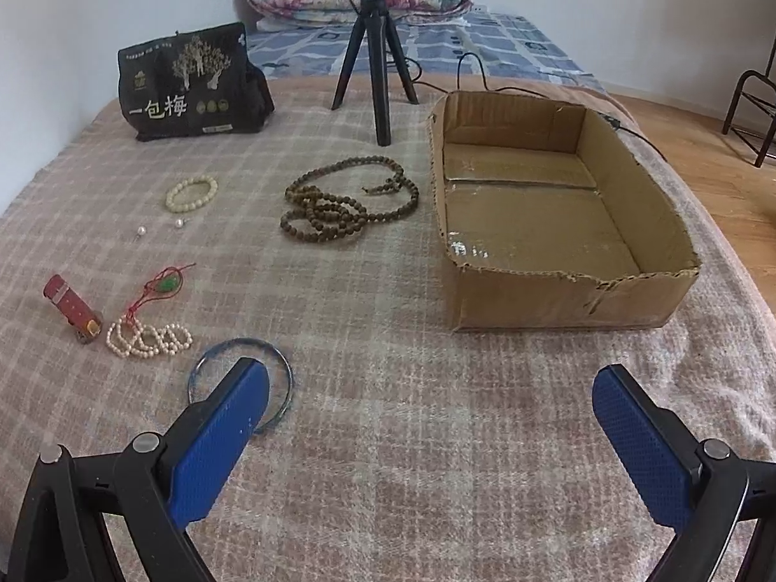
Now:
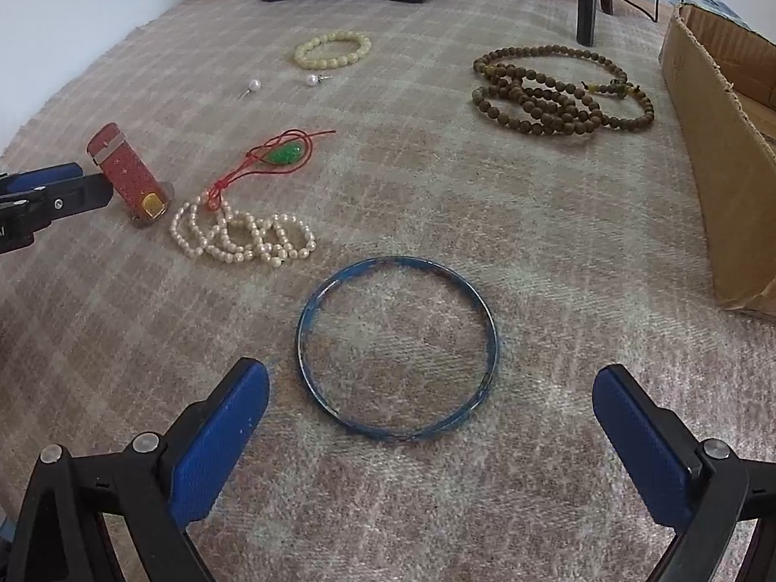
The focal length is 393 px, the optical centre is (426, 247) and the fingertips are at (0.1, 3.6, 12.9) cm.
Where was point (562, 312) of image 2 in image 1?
[329, 355]
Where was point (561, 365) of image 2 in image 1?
[330, 384]
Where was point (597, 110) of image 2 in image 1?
[363, 212]
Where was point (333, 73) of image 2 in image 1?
[193, 214]
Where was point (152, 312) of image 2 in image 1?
[106, 394]
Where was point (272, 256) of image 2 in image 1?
[169, 350]
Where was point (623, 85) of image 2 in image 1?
[396, 181]
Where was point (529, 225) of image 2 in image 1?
[312, 306]
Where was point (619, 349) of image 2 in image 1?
[367, 370]
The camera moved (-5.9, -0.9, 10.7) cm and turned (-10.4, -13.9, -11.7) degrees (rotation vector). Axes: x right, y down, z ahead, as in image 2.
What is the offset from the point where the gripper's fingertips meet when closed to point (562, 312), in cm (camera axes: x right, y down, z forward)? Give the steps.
Match in image 1: (329, 355)
Lens distortion: too large to triangulate
Estimated depth ≈ 13.7 cm
Right of the camera ≈ 5.0 cm
Down from the camera ≈ 2.4 cm
Offset = (right, down, depth) − fingertips = (5.0, 2.4, 13.7) − (0.1, 3.6, 12.9) = (4.9, -1.2, 0.8) cm
Between the fingers? maybe
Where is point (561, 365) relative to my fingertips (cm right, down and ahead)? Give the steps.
Match in image 1: (330, 384)
Lens distortion: too large to triangulate
Estimated depth ≈ 12.5 cm
Right of the camera ≈ 4.6 cm
Down from the camera ≈ 4.0 cm
Offset = (right, down, depth) − fingertips = (4.6, 4.0, 12.5) − (0.1, 3.6, 12.9) = (4.5, 0.4, -0.4) cm
Between the fingers? maybe
